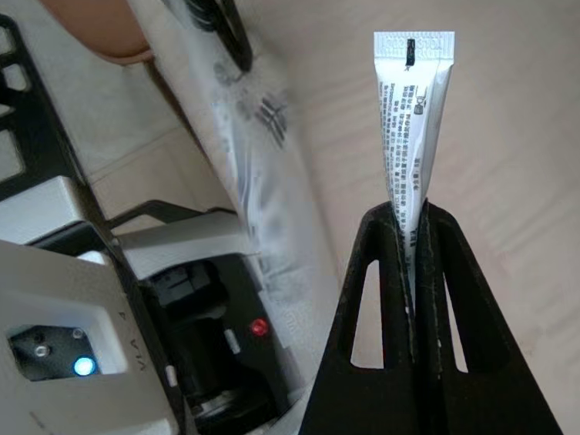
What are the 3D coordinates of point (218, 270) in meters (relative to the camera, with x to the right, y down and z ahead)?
(-0.120, 0.091, 0.877)

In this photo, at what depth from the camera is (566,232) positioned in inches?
11.35

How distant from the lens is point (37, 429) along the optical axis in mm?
302

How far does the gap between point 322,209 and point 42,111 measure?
38.8 centimetres

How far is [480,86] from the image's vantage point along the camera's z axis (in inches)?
12.63

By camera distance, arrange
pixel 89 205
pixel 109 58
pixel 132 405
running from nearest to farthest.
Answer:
pixel 132 405 < pixel 89 205 < pixel 109 58

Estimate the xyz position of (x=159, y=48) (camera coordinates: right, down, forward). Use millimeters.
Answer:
(-95, -126, 389)

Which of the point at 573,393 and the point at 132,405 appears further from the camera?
the point at 132,405

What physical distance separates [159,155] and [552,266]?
3.545 ft

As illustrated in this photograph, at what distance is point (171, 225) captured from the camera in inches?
35.84

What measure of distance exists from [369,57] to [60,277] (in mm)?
295

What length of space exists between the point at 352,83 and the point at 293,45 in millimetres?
51

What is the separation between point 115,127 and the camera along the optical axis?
50.77 inches

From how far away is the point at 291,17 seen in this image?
359mm

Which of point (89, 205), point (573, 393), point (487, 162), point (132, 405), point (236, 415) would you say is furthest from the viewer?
point (236, 415)

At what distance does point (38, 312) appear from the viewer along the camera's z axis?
395 mm

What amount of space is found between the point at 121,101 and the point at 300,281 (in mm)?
1116

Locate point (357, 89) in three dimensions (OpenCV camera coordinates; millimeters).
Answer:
(46, -87, 337)

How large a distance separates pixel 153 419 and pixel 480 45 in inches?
15.83

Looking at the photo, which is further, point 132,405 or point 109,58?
point 109,58

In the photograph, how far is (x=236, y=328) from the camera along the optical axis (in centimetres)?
84.1

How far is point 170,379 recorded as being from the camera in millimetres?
498

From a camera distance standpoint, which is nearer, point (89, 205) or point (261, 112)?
point (261, 112)
